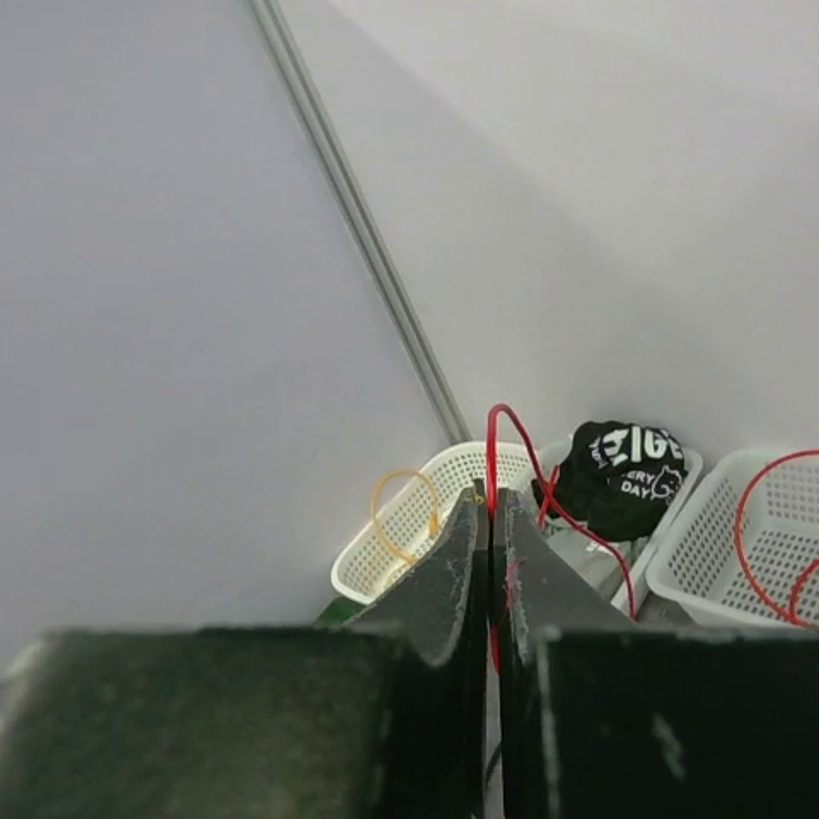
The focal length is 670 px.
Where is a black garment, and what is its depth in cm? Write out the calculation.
Pixel: (625, 470)
Endpoints: (592, 530), (643, 428)
Apparent size = √((643 − 592)² + (530 − 428)²) = 114 px
Physical size ≈ 14.9 cm
Distance = focal length × physical size ÷ apparent size = 670 × 14.9 ÷ 114 = 87.6 cm
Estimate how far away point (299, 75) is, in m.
0.913
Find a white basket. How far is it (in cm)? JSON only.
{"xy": [818, 504], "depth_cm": 83.6}
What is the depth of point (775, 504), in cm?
87.6
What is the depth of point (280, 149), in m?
0.922
